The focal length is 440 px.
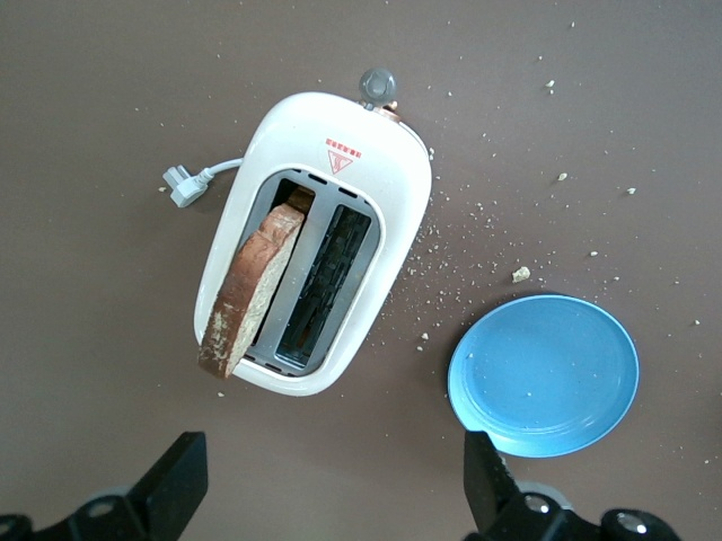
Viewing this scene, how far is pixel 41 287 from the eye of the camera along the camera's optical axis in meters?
0.512

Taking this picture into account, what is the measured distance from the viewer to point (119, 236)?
1.584 feet

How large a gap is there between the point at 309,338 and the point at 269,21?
29.7cm

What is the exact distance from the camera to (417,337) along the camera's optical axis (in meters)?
0.489

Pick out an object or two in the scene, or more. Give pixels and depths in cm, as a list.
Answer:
- white toaster (384,191): 28.3 cm

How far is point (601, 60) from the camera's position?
389 mm

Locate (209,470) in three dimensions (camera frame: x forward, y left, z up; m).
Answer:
(0.577, 0.207, -0.260)

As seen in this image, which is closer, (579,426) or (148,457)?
(579,426)

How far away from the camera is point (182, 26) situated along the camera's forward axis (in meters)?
0.412

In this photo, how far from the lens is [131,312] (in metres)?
0.512

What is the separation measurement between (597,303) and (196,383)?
0.470 m

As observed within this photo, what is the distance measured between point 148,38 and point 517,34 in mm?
347

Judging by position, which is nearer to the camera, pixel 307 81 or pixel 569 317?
pixel 307 81

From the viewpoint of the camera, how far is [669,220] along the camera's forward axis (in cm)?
42.6

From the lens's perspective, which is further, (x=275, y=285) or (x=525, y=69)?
(x=525, y=69)

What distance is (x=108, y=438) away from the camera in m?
0.575

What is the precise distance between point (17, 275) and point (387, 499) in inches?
20.84

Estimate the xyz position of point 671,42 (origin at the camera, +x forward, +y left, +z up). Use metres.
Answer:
(0.380, -0.269, 0.205)
